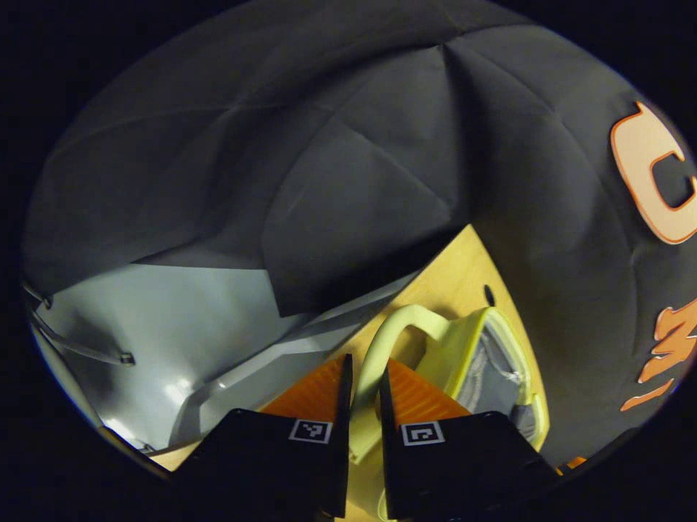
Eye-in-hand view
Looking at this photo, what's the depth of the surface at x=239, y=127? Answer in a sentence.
I'd say 31.6 cm.
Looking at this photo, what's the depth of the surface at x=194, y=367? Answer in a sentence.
I'd say 53.3 cm.
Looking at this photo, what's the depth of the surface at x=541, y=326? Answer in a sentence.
I'd say 43.6 cm.
